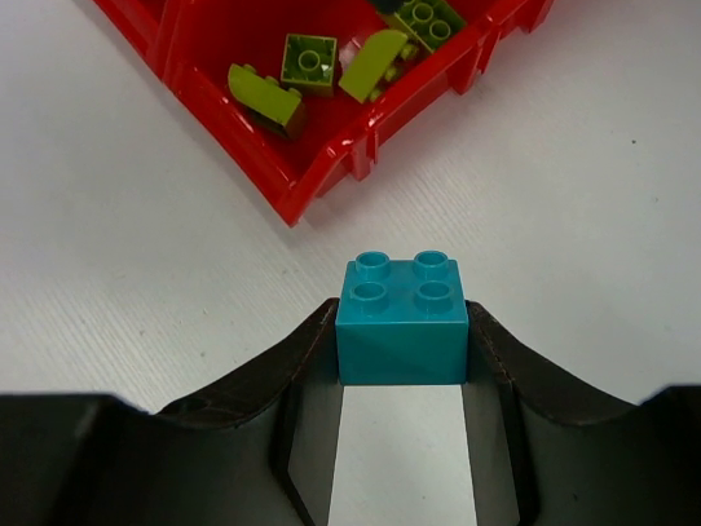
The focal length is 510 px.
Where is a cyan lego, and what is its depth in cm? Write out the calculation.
Position in the image: (404, 312)
Edges: (336, 319), (467, 317)
Apparent size = sqrt((467 - 336)**2 + (319 - 317)**2) = 131 px
Actual size ~ 3.1 cm
Depth = focal length * actual size / apparent size = 510 * 3.1 / 131 = 12.1 cm
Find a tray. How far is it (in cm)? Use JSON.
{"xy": [296, 197], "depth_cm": 27.4}
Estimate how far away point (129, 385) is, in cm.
29.7
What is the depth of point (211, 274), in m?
0.31
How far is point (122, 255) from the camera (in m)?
0.31
